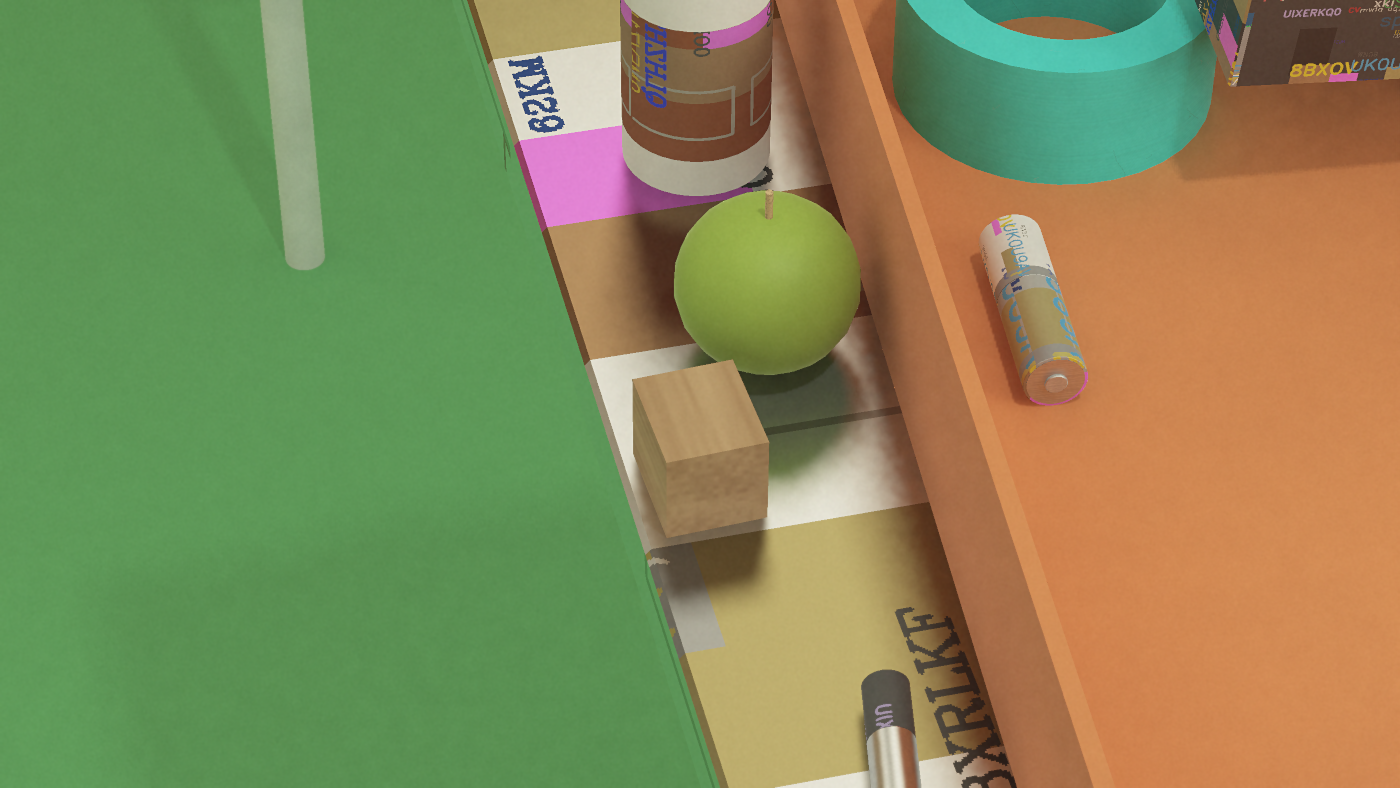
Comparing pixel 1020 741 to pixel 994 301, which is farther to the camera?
pixel 994 301

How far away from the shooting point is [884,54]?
1.28 m

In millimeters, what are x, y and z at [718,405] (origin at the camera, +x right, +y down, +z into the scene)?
(6, 4, 1107)

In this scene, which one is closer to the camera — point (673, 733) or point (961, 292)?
point (961, 292)

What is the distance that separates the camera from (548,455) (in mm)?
2434

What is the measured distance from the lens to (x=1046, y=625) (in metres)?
0.98

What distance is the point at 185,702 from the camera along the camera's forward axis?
2.27 m

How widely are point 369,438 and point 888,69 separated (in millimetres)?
1214

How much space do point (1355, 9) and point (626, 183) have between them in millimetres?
251

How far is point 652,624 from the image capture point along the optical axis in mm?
1116

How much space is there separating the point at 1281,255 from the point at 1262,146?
57 millimetres

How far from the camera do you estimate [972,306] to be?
1.18 meters

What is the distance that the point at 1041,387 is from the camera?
45.01 inches

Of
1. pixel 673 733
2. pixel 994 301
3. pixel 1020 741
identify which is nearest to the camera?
pixel 1020 741

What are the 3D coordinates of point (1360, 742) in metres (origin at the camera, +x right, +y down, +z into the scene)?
(0.191, 0.101, 1.047)

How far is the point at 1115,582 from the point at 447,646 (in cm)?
125.1

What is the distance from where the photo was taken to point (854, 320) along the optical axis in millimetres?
1183
